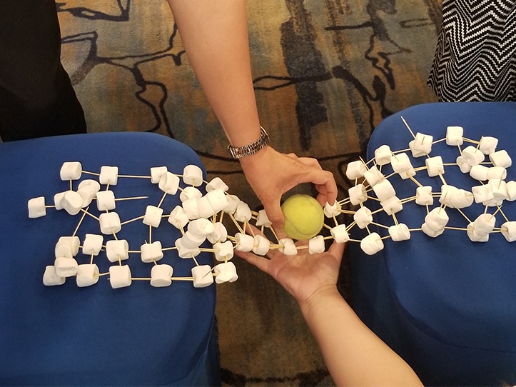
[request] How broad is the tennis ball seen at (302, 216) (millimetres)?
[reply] 66 mm.
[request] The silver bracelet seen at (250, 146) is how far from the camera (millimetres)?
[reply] 1080 mm.
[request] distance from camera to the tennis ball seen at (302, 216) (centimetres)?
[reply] 111.0 cm.
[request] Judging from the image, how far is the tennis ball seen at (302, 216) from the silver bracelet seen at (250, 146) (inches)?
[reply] 5.0 in.
